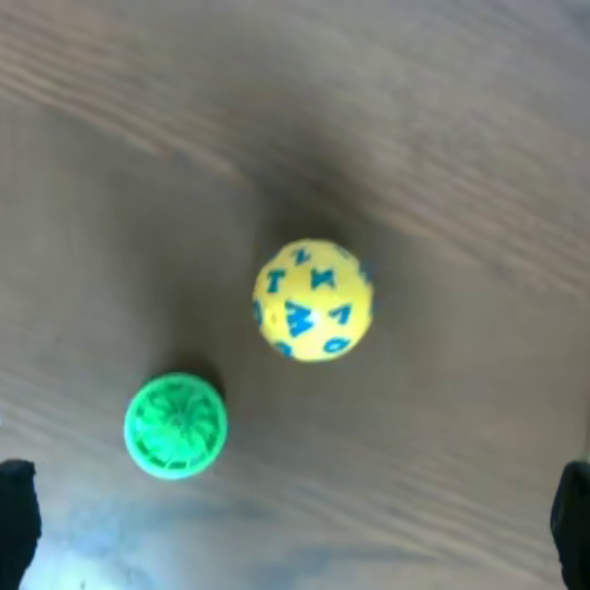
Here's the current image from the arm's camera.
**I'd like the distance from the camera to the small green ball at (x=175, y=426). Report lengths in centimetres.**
27.0 centimetres.

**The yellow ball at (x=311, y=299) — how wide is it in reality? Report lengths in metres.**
0.061 metres.

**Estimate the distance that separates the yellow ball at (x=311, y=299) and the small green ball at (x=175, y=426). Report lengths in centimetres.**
9.3 centimetres.

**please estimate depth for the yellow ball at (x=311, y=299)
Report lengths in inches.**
10.4 inches.

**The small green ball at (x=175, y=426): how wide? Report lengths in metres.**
0.051 metres.

